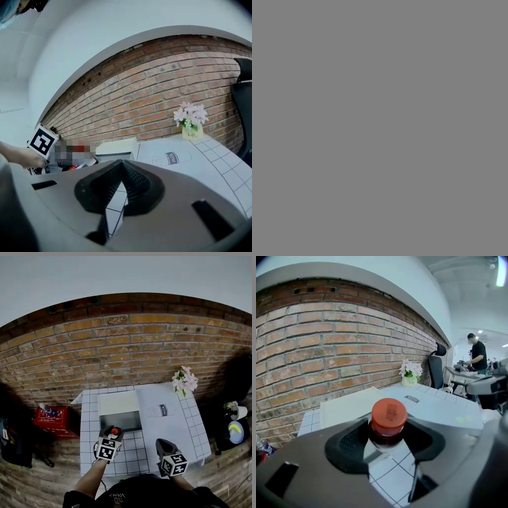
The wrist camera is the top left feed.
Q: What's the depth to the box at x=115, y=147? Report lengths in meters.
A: approx. 0.401 m
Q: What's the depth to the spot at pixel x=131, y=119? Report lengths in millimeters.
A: approx. 539 mm
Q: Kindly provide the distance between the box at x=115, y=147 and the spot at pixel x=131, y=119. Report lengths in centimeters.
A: approx. 23.4 cm
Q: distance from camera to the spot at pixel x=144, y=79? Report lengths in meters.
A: approx. 0.447 m
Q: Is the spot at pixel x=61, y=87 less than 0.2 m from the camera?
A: no
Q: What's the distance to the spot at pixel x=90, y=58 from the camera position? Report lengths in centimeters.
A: approx. 37.0 cm
